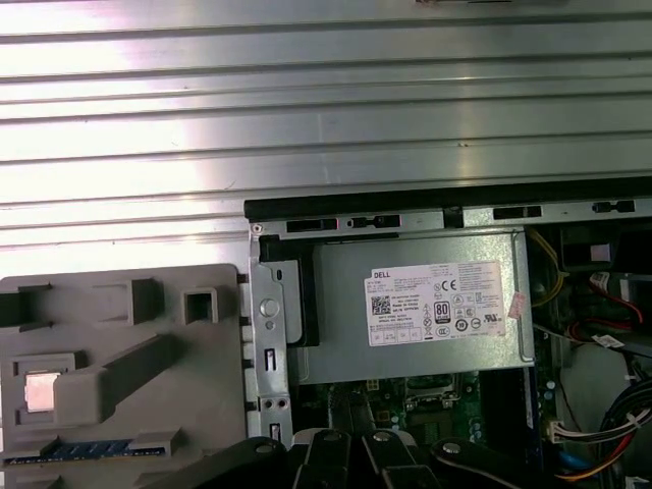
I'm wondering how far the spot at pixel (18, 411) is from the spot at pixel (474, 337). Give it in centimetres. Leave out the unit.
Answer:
39.1
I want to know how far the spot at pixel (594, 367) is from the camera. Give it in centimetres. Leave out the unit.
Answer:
37.7
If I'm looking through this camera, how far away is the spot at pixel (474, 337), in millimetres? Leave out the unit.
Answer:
225
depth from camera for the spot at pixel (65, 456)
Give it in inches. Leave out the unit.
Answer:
13.4
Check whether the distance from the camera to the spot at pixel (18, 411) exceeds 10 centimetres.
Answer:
yes
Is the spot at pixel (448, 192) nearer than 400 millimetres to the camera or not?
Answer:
yes
